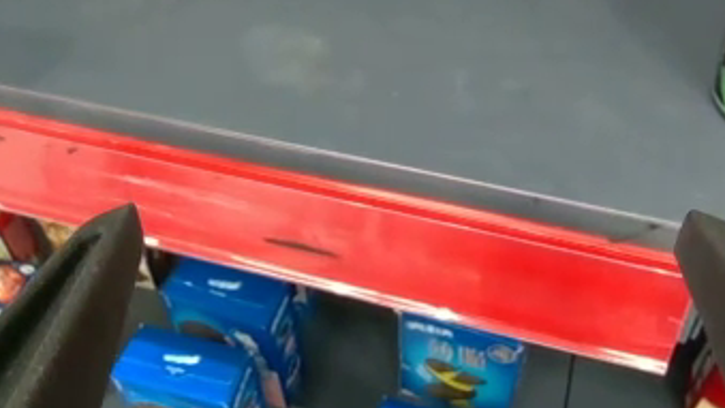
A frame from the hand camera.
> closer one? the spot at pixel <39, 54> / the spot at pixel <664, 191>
The spot at pixel <664, 191>
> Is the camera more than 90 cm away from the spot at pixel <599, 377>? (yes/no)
No
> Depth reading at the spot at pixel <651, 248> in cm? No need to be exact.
21 cm
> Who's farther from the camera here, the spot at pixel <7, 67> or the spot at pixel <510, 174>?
The spot at pixel <7, 67>
